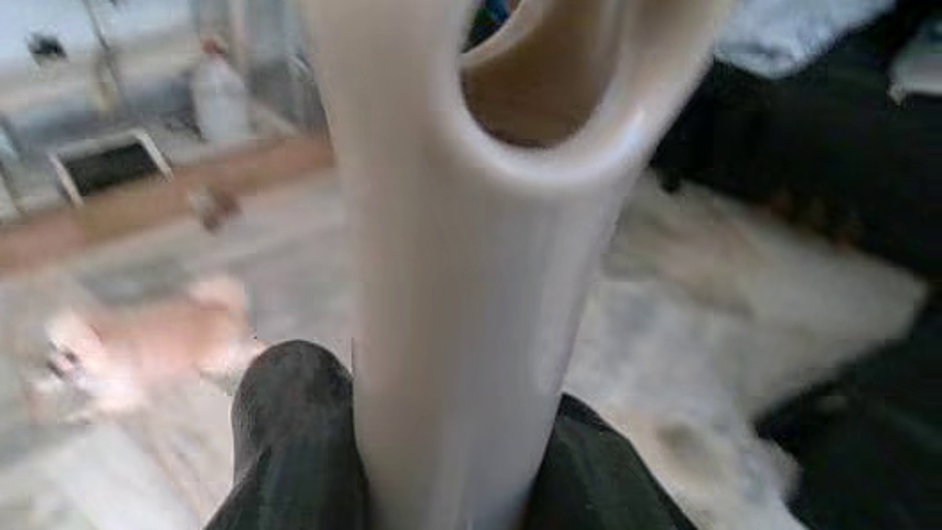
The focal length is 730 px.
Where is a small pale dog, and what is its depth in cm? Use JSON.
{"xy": [107, 357], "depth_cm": 115.7}
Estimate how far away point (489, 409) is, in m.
0.067
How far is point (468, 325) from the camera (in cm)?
6.2
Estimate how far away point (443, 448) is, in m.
0.070
